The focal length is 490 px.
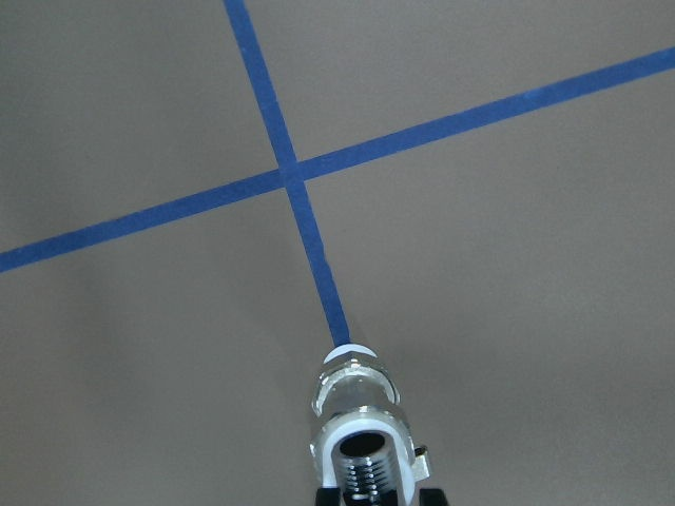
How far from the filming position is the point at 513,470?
0.273m

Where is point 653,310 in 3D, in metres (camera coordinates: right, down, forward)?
(0.166, 0.031, 0.256)

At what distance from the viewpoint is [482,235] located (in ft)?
0.826

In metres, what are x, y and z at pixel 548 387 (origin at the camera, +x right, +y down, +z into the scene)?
(0.115, 0.074, 0.264)

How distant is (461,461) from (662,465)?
112 mm

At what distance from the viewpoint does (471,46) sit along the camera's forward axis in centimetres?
23.7

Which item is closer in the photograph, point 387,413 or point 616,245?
point 387,413

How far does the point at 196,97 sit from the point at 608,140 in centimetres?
20.7

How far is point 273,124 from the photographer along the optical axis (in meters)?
0.245

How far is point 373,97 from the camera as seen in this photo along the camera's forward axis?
0.795ft

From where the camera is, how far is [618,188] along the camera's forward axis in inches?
9.67

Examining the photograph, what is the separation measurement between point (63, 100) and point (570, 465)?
1.096ft

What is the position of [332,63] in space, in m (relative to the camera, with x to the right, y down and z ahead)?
(-0.003, -0.093, 0.240)

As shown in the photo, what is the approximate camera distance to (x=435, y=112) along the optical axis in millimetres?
242

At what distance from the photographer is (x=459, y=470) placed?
0.274 meters

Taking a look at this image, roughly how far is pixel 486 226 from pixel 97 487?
0.266 metres

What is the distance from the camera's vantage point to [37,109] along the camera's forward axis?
0.247m

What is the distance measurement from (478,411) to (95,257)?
0.734 ft

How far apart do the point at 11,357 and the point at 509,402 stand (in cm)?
27.8

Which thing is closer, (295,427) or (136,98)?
(136,98)

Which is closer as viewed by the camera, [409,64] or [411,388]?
[409,64]
